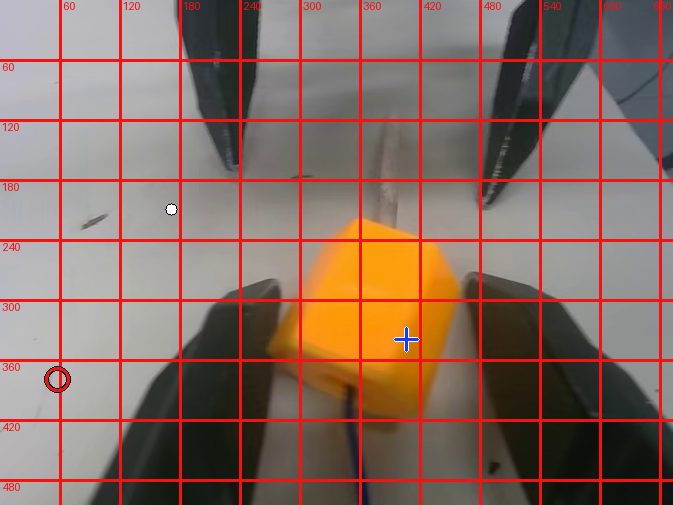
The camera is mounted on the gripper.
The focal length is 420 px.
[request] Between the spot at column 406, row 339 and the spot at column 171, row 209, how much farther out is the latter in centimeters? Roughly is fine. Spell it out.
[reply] Five centimetres
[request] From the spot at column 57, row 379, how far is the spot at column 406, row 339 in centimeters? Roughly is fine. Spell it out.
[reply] Eight centimetres
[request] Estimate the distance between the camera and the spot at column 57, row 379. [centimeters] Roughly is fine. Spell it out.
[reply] Ten centimetres
